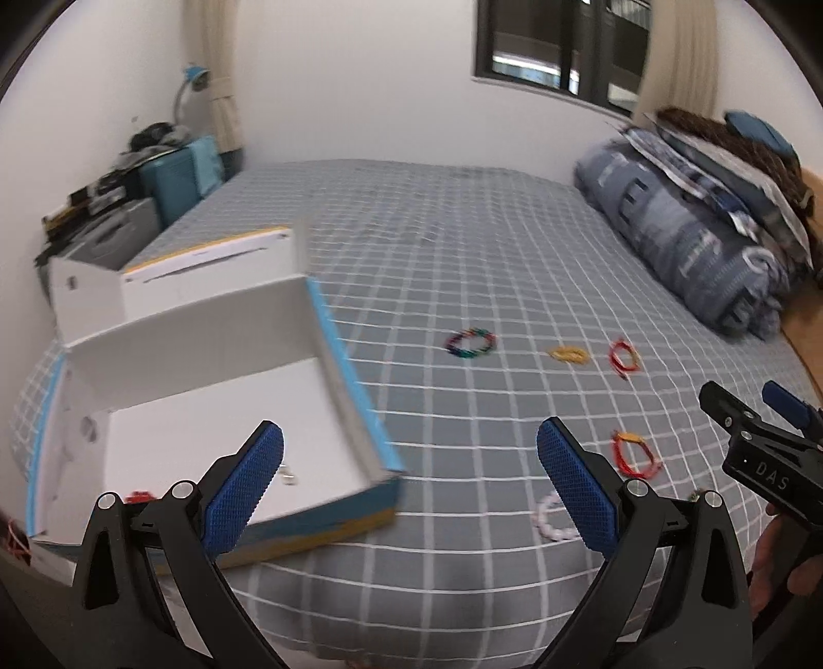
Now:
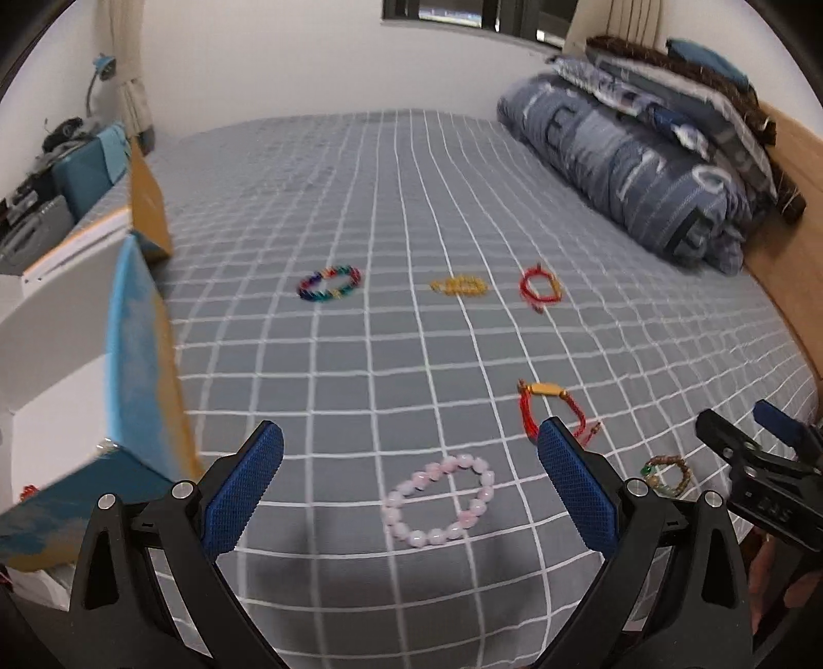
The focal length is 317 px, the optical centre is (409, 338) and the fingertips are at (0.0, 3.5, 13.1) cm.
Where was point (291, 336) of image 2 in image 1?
[451, 386]
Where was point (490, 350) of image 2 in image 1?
[593, 407]
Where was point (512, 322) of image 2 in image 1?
[606, 386]
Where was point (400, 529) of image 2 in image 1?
[546, 529]
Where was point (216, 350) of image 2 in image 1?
[384, 390]
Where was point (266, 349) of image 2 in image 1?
[433, 395]
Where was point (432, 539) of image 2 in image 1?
[566, 535]
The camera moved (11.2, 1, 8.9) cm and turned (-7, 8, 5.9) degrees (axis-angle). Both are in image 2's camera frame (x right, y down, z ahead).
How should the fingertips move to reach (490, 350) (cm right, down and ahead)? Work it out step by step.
Match in image 1: (593, 407)
Lens distortion: too large to triangulate
Estimated depth ≈ 29.3 cm
Right of the camera ≈ 7.7 cm
Down from the camera ≈ 1.2 cm
From the fingertips = (right, down, depth) − fingertips = (7.7, 1.2, 29.3) − (0.0, 3.5, 13.1) = (7.7, -2.3, 16.2) cm
Between the fingers? no
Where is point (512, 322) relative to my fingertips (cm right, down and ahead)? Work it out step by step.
Match in image 1: (606, 386)
Lens distortion: too large to triangulate
Estimated depth ≈ 32.2 cm
Right of the camera ≈ 10.9 cm
Down from the camera ≈ -1.6 cm
From the fingertips = (right, down, depth) − fingertips = (10.9, -1.6, 32.2) − (0.0, 3.5, 13.1) = (10.9, -5.1, 19.1) cm
Between the fingers? no
